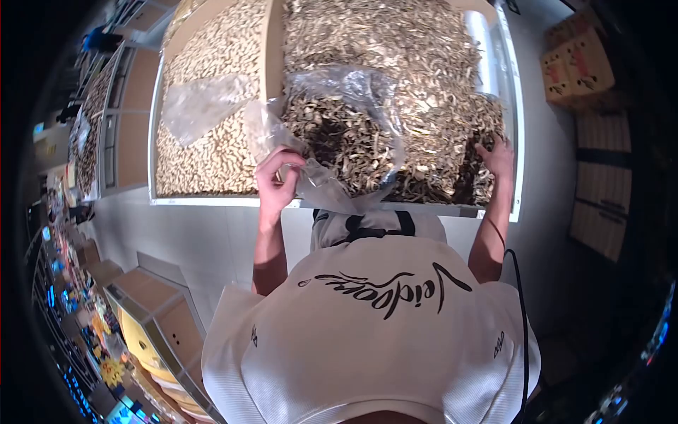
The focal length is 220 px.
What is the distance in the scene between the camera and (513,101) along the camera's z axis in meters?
0.46

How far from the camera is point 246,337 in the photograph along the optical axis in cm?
19.7

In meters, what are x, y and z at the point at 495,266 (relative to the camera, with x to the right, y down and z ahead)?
(0.310, 0.086, 0.386)

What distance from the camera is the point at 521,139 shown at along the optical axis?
18.60 inches

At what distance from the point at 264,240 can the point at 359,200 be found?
0.24m

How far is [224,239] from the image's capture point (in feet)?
6.42

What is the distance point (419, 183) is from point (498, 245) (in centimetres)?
31.1

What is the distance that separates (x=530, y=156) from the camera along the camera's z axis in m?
1.26

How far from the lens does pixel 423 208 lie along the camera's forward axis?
0.56m

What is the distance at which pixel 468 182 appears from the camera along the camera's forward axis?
580 mm

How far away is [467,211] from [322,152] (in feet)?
1.41

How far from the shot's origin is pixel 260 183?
1.030ft

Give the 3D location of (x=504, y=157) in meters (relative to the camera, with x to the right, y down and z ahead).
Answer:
(0.347, -0.156, 0.384)

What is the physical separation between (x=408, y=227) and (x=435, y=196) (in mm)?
222

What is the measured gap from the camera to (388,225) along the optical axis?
444 mm

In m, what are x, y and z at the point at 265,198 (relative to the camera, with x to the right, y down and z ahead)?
(-0.141, -0.046, 0.334)
